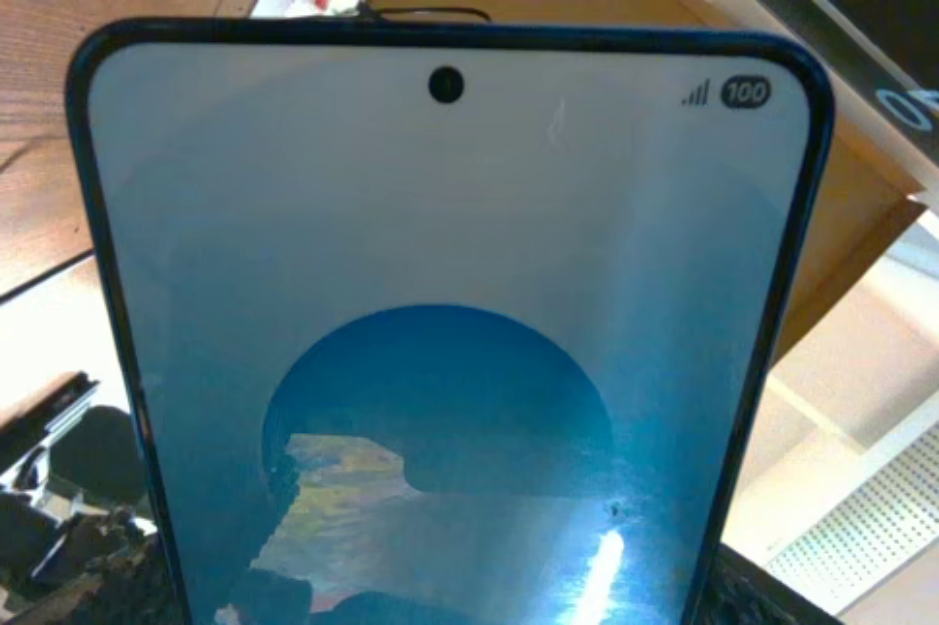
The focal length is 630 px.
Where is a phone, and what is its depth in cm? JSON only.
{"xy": [452, 225], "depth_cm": 6.9}
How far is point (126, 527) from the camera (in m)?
0.553
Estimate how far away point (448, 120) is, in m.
0.064
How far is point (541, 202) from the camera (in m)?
0.067
